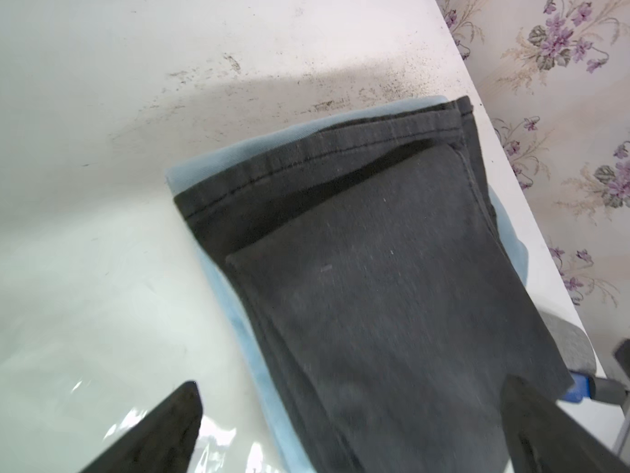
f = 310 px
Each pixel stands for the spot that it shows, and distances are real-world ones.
The segment joining the point at (85, 454) and the point at (54, 287) has a length of 9.8 cm.
The segment joining the point at (450, 257) and the point at (401, 3) has a length of 38.0 cm.
The segment joining the point at (325, 345) and the point at (500, 55) has a length of 51.4 cm.
As for the point at (54, 287) and the point at (500, 55), the farther away is the point at (500, 55).
For the point at (401, 3) versus the point at (85, 454), closer to the camera is the point at (85, 454).
Looking at the point at (450, 257) and the point at (325, 345), the one further back is the point at (450, 257).
The camera depth at the point at (34, 311) is 21.7 cm.
